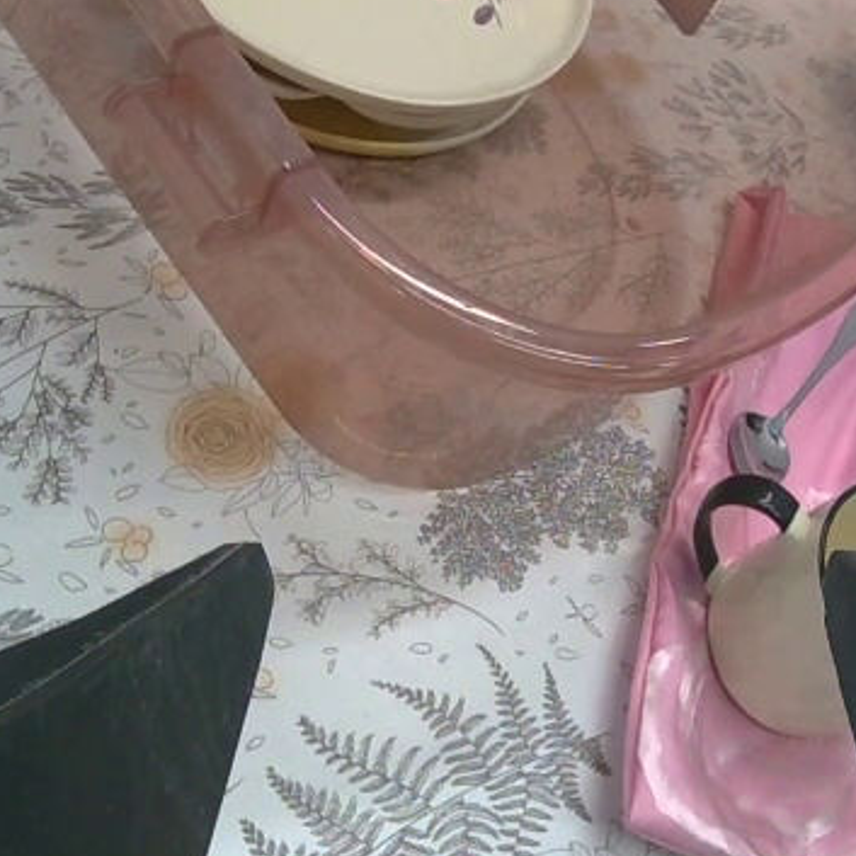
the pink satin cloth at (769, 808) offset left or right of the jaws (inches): 3.4 right
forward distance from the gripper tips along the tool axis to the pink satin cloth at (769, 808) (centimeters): 4.9
